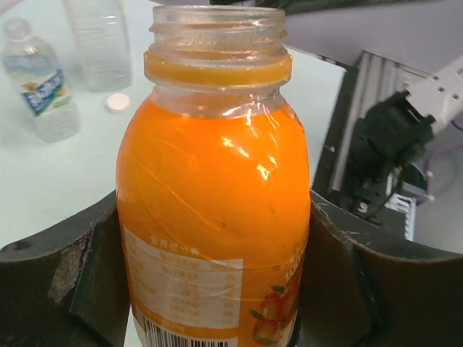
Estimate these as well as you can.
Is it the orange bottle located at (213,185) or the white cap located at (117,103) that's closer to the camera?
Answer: orange bottle
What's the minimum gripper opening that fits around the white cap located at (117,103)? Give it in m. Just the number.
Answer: 0.041
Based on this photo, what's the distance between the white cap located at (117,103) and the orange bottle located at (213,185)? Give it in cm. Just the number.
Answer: 52.8
